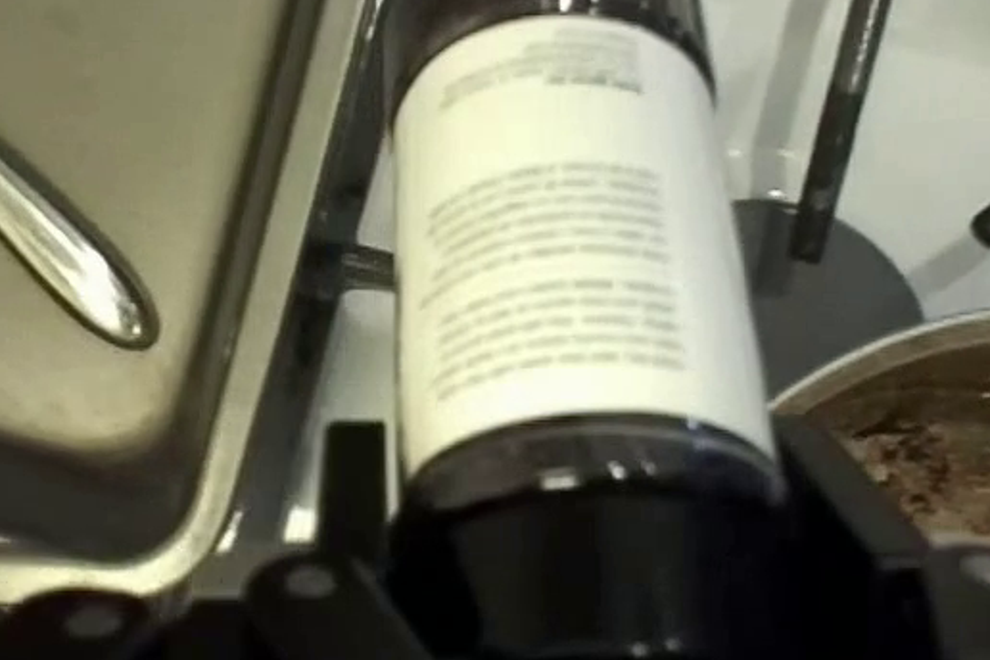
Before the grasp: does the white printed label fit within a 5.8 cm grip aperture? Yes
please estimate depth for the white printed label
I need it in cm. 14.4
